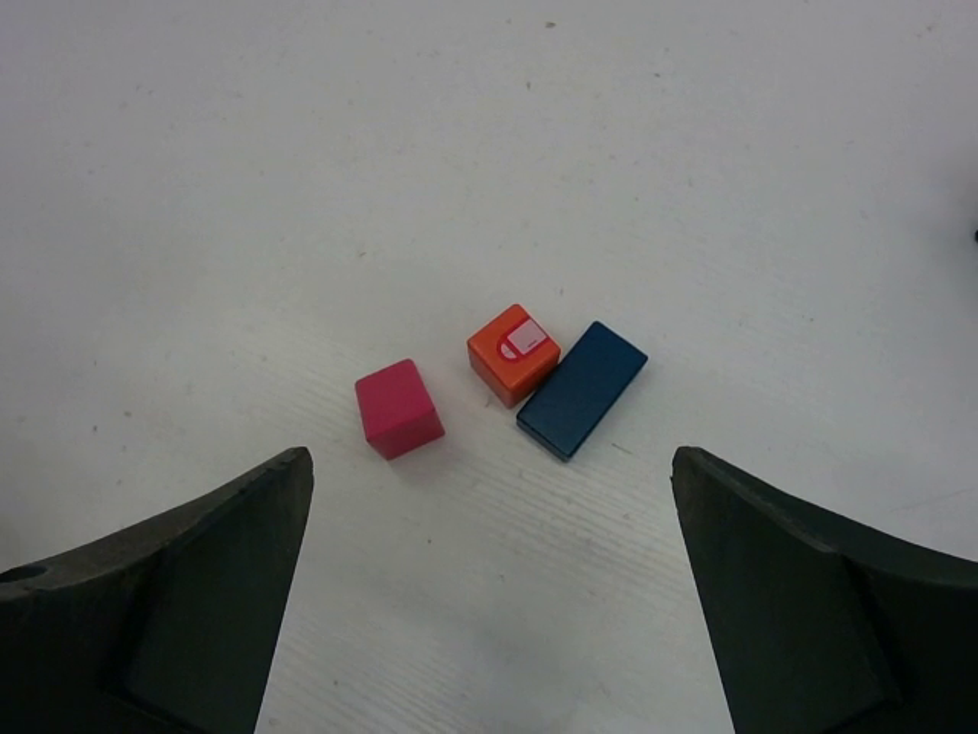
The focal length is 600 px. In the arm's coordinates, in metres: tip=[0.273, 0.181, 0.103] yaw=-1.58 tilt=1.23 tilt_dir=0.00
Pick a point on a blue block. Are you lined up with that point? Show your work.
Blue block: at (602, 363)
Where the gripper would land if lowered straight down: (505, 512)
Gap right in the picture ≈ 0.043 m
Gap up in the picture ≈ 0.063 m
Picture right, in the arm's axes = (cos(yaw), sin(yaw)) = (cos(-1.58), sin(-1.58)) = (-0.009, -1.000)
Picture up, in the arm's axes = (-sin(yaw), cos(yaw)) = (1.000, -0.009)
Move = gap right × picture right + gap up × picture up = 0.043 × (-0.009, -1.000) + 0.063 × (1.000, -0.009) = (0.063, -0.044) m
New position = tip + move = (0.273, 0.181) + (0.063, -0.044) = (0.336, 0.137) m
Length of the move = √(0.063² + (-0.044)²) = 0.077 m
Lined up (within 0.02 m)? 0.077 ≥ 0.02, so no
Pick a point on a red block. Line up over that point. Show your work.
Red block: at (399, 413)
Where the gripper would land if lowered straight down: (505, 512)
Gap right in the picture ≈ -0.041 m
Gap up in the picture ≈ 0.035 m
Picture right, in the arm's axes = (cos(yaw), sin(yaw)) = (cos(-1.58), sin(-1.58)) = (-0.009, -1.000)
Picture up, in the arm's axes = (-sin(yaw), cos(yaw)) = (1.000, -0.009)
Move = gap right × picture right + gap up × picture up = -0.041 × (-0.009, -1.000) + 0.035 × (1.000, -0.009) = (0.035, 0.041) m
New position = tip + move = (0.273, 0.181) + (0.035, 0.041) = (0.308, 0.222) m
Length of the move = √(0.035² + 0.041²) = 0.054 m
Lined up already (within 0.02 m)? 0.054 ≥ 0.02, so no
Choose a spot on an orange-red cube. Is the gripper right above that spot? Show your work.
Orange-red cube: at (511, 352)
Where the gripper would land if lowered straight down: (505, 512)
Gap right in the picture ≈ 0.003 m
Gap up in the picture ≈ 0.062 m
Picture right, in the arm's axes = (cos(yaw), sin(yaw)) = (cos(-1.58), sin(-1.58)) = (-0.009, -1.000)
Picture up, in the arm's axes = (-sin(yaw), cos(yaw)) = (1.000, -0.009)
Move = gap right × picture right + gap up × picture up = 0.003 × (-0.009, -1.000) + 0.062 × (1.000, -0.009) = (0.062, -0.004) m
New position = tip + move = (0.273, 0.181) + (0.062, -0.004) = (0.335, 0.177) m
Length of the move = √(0.062² + (-0.004)²) = 0.062 m
Lined up (within 0.02 m)? 0.062 ≥ 0.02, so no
